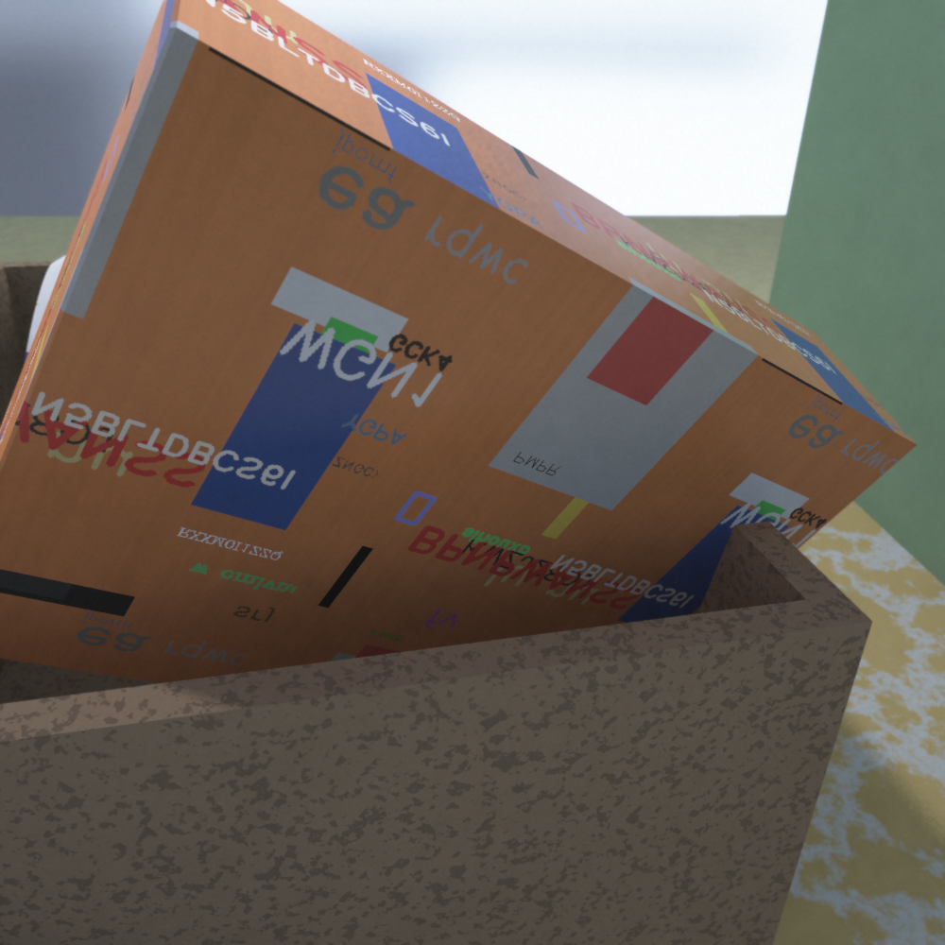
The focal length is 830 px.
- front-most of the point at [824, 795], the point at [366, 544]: the point at [366, 544]
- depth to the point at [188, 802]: 181 mm
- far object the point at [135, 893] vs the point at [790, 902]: the point at [790, 902]
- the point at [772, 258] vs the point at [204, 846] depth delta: 3784 mm
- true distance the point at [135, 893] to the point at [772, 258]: 4225 mm
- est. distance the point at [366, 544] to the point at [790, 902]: 237 mm
